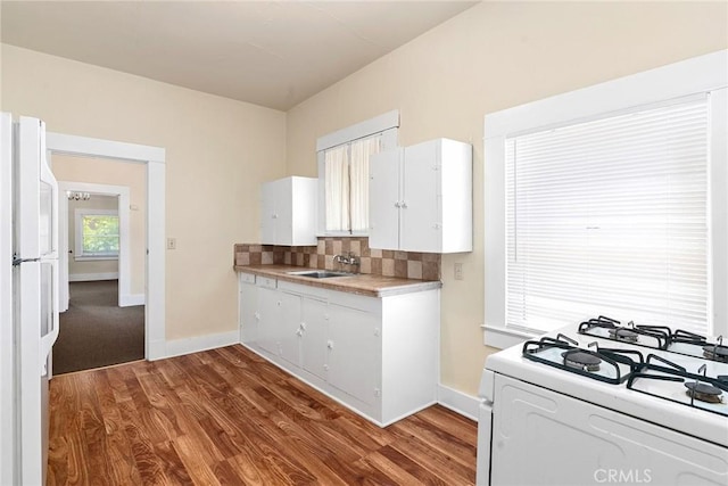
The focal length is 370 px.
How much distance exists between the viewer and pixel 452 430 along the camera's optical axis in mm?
2311

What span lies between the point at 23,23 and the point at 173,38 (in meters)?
1.01

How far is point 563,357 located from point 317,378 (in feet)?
7.11

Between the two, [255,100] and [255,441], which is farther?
[255,100]

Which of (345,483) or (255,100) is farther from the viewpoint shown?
(255,100)

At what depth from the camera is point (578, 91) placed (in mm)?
1973

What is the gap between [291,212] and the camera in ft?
12.5

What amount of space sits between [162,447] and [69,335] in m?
3.41

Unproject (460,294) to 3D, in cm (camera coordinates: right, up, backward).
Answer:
(67, -36, -257)

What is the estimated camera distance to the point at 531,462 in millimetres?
1065

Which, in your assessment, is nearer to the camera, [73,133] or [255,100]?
[73,133]

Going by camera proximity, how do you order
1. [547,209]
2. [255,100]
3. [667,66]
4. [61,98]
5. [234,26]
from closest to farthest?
[667,66], [547,209], [234,26], [61,98], [255,100]

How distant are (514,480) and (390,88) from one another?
111 inches

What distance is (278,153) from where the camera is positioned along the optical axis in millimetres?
4539

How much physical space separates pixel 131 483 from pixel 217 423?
1.98 ft

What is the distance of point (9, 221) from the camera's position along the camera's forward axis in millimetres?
1278

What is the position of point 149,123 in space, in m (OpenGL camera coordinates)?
(-2.13, 1.19, -3.65)

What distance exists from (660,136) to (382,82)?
2074 millimetres

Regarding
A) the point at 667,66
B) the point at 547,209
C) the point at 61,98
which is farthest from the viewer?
the point at 61,98

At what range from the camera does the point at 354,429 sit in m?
2.33

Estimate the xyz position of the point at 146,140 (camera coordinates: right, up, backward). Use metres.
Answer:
(-2.15, 1.01, -3.63)

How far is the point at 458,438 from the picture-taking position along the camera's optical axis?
2213mm

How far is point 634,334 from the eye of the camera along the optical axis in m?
1.43
